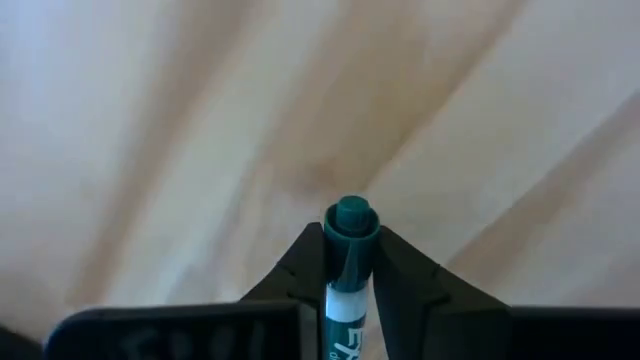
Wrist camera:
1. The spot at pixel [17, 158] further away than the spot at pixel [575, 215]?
Yes
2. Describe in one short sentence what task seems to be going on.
A gripper seems to be picking up or moving a marker.
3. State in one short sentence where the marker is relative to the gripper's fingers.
The marker is between the two black gripper fingers.
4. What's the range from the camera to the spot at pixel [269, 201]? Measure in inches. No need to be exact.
5
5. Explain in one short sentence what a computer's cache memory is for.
It keeps frequently used data close to the processor so it can be reached quickly.
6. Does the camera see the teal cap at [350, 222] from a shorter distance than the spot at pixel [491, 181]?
Yes
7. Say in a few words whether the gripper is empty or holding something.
Holding something
